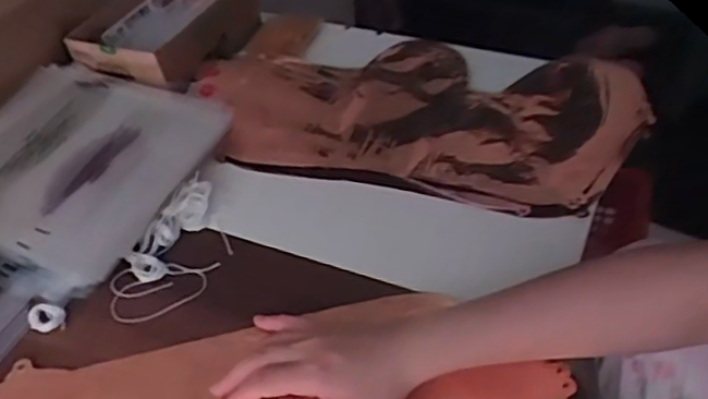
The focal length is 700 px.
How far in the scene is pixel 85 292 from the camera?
0.579m

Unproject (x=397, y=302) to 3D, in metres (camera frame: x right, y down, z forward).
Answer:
(0.034, 0.082, 0.555)

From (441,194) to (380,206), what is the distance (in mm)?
58

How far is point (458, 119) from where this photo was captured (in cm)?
74.0

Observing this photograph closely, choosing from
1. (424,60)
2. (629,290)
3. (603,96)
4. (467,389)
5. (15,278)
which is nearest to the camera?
(629,290)

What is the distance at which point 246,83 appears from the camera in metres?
0.764

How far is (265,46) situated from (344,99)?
138mm

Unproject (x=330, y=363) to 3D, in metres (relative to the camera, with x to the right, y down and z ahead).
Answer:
(-0.016, 0.110, 0.469)

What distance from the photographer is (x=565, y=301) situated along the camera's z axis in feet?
1.553

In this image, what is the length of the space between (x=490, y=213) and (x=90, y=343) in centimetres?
36.6

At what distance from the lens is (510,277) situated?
69.6cm

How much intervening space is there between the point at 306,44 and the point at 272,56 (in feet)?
0.311

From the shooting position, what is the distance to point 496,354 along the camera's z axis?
48.4 centimetres

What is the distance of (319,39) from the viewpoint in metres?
0.907

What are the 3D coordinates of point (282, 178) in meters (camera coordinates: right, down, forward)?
(-0.070, -0.021, 0.684)

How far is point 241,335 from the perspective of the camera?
54.4cm

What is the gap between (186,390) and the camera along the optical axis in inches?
20.08

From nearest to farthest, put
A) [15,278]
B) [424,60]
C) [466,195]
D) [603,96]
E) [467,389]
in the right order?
[467,389], [15,278], [466,195], [603,96], [424,60]

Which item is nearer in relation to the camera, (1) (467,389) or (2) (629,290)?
(2) (629,290)

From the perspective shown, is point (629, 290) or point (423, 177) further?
point (423, 177)

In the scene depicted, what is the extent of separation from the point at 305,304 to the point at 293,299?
0.011 metres

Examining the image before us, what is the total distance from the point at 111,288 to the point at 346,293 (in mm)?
200
